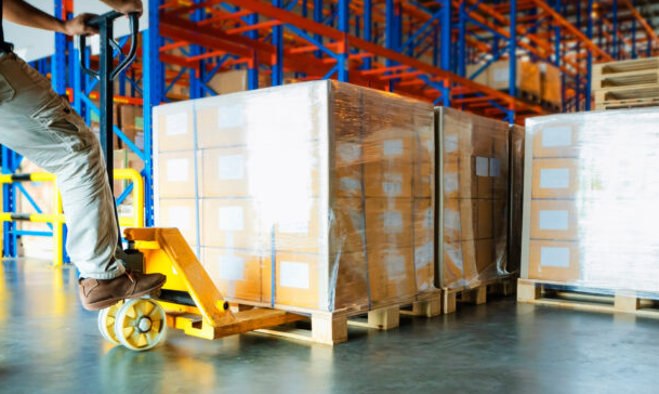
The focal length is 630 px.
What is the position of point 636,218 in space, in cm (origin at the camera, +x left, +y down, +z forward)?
(-209, 14, 440)

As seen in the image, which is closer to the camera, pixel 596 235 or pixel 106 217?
pixel 106 217

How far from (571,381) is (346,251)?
4.11ft

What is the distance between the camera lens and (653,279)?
4.31 metres

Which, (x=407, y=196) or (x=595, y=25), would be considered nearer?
(x=407, y=196)

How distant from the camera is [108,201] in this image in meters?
2.53

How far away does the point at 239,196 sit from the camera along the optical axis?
3629 mm

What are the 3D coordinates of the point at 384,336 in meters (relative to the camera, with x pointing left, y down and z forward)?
(-0.31, 0.77, 3.53)

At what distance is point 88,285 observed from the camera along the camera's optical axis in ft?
8.21

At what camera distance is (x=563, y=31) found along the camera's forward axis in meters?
18.3

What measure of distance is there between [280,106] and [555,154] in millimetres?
2279

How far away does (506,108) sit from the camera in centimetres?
1232

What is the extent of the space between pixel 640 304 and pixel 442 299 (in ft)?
4.63

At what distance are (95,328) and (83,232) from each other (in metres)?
1.34

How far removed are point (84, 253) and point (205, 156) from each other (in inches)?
55.7

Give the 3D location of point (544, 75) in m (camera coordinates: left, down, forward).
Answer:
(-4.44, -2.51, 13.19)

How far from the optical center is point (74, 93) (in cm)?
675

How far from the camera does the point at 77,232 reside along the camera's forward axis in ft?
7.97

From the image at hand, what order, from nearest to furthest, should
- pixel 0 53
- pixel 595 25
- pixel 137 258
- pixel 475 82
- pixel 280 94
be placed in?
pixel 0 53 → pixel 137 258 → pixel 280 94 → pixel 475 82 → pixel 595 25

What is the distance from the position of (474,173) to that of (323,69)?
514 centimetres

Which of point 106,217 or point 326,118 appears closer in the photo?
point 106,217

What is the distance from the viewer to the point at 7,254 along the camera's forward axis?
7762mm

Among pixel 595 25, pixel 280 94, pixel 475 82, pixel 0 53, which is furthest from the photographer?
pixel 595 25
